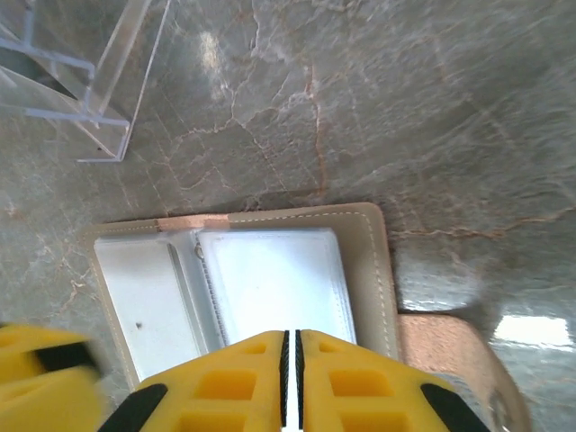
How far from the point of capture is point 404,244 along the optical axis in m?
0.113

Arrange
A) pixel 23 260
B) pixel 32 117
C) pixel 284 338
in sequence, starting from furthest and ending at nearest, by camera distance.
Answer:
pixel 23 260, pixel 32 117, pixel 284 338

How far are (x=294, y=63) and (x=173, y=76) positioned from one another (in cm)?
5.3

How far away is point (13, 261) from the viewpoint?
246 millimetres

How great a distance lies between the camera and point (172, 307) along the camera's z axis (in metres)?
0.161

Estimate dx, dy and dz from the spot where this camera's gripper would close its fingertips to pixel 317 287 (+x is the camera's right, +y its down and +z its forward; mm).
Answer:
(9, -9, 33)

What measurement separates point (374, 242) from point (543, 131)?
5.5cm

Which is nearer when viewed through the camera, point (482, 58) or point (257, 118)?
point (482, 58)

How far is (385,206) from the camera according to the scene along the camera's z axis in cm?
11.2

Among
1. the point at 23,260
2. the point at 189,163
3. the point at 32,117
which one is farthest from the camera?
the point at 23,260

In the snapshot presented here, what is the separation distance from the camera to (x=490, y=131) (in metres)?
0.093

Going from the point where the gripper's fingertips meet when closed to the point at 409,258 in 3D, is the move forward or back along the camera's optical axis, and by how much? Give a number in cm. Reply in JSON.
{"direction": "forward", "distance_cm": 2.0}

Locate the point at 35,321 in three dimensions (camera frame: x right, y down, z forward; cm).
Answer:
(-18.9, 8.0, 25.7)

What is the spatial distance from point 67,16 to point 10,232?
0.518ft

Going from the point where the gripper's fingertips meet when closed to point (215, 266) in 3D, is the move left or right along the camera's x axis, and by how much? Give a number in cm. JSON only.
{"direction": "left", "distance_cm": 3.2}

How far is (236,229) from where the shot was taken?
13.8 centimetres

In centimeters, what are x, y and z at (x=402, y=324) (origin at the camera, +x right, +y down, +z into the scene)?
(3.8, 3.8, 12.0)

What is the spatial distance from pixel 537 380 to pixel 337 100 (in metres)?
0.105

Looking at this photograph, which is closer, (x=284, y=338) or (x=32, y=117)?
(x=284, y=338)

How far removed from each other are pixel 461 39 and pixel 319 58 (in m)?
0.040

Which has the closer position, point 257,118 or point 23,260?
point 257,118

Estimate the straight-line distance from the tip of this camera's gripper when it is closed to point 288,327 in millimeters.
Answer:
43

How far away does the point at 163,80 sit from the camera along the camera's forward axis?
14.0 centimetres

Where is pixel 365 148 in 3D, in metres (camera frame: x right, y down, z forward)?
(0.023, -0.020, 0.110)

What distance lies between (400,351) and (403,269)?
3.1cm

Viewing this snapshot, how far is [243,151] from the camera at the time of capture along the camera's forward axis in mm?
131

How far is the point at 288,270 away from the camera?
0.423 feet
